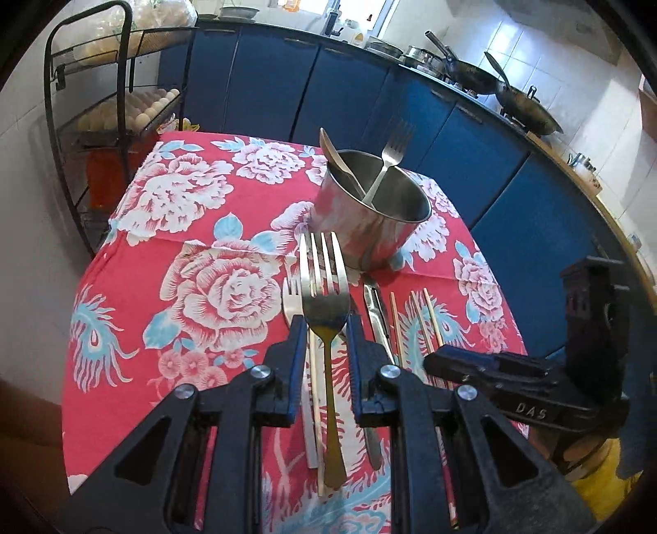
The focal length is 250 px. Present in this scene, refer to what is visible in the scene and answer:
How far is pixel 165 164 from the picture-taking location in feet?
0.929

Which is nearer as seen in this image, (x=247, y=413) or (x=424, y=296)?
(x=247, y=413)

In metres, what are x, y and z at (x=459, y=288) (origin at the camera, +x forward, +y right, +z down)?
(0.314, 0.187, 0.037)

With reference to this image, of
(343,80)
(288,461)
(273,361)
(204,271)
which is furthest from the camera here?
(343,80)

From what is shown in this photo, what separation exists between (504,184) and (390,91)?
33.44 inches

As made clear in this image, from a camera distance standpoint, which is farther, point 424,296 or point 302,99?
point 302,99

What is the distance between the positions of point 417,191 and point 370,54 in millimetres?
1149

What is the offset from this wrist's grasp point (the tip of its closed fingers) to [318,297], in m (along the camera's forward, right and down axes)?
(0.002, -0.003, -0.016)

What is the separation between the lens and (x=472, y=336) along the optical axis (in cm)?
26.7

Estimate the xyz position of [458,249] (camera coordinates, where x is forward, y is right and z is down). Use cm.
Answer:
(37.7, 22.3, -2.1)

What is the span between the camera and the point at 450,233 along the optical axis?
1.296 feet

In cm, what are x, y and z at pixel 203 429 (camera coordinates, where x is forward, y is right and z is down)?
(6.1, -3.9, 5.4)

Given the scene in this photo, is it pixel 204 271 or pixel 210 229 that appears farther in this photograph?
pixel 210 229

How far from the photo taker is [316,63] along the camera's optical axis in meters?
0.928

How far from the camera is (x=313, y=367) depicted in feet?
0.621

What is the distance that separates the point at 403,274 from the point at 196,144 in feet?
1.189

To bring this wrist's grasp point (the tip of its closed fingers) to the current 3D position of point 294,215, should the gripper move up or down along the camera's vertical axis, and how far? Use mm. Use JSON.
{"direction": "up", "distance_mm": 90}

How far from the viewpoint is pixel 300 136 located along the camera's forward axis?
1256mm

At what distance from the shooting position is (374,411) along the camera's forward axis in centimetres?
6.6

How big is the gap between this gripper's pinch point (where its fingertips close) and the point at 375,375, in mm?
54

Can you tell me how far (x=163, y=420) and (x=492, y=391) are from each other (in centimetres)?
16.1

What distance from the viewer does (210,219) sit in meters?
0.250

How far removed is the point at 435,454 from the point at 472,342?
10.68 inches

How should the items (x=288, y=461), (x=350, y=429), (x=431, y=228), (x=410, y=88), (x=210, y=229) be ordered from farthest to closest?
(x=410, y=88) > (x=431, y=228) > (x=210, y=229) > (x=350, y=429) > (x=288, y=461)

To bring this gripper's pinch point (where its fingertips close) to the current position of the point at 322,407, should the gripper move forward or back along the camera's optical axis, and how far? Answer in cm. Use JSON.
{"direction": "forward", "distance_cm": 4.0}

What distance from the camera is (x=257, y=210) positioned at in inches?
11.04

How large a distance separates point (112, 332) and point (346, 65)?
1.335 m
